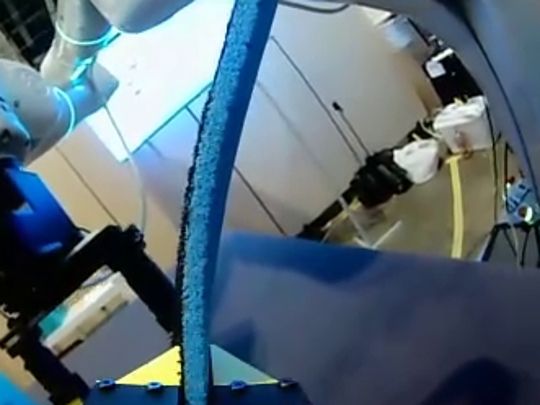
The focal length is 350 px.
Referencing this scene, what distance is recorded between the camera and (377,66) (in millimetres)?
2489

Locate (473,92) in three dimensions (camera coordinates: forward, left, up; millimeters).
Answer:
(1969, -1422, 734)

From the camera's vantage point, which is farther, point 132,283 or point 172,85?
point 172,85

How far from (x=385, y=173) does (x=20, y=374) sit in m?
3.193

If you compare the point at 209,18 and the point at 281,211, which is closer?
the point at 209,18

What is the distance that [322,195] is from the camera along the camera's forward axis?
241.2 cm

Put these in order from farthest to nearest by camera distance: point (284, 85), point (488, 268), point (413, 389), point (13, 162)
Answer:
point (284, 85) → point (488, 268) → point (413, 389) → point (13, 162)

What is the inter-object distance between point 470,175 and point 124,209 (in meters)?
2.157

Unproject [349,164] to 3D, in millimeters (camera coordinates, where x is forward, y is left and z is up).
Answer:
(2504, -597, 281)

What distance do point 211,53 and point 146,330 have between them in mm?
1306

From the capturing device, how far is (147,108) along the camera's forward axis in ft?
5.342

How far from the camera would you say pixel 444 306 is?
0.278 metres

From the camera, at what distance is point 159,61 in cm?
152.6

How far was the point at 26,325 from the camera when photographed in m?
0.181

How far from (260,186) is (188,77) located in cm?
92.9

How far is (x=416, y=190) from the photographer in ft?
6.883

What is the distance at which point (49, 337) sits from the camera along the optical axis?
58.16 inches

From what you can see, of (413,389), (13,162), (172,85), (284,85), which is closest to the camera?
(13,162)

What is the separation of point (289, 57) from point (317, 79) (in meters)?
0.248

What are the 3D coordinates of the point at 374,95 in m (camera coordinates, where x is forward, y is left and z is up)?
(2.505, -0.832, 0.813)

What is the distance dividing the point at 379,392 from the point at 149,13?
0.411 m

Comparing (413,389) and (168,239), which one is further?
(168,239)

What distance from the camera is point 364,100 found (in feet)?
8.160
